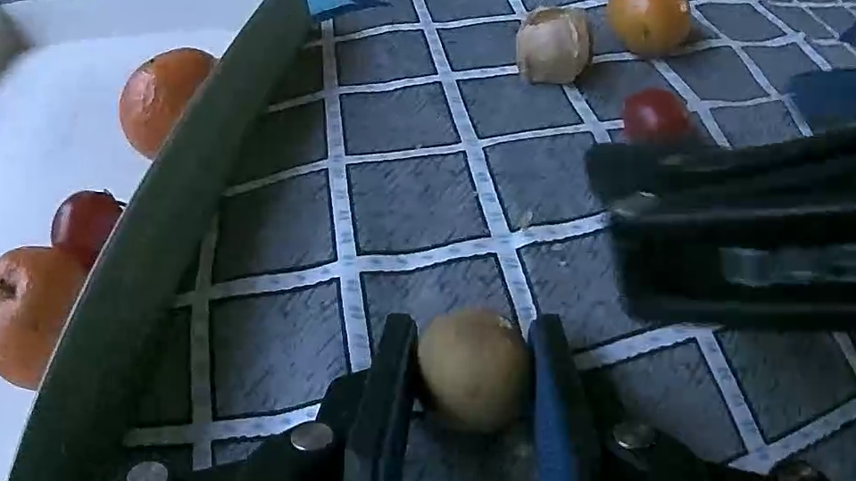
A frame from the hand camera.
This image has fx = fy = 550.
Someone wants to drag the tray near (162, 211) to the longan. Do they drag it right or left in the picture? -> right
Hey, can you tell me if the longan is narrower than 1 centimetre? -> nope
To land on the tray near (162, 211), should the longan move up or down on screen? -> up
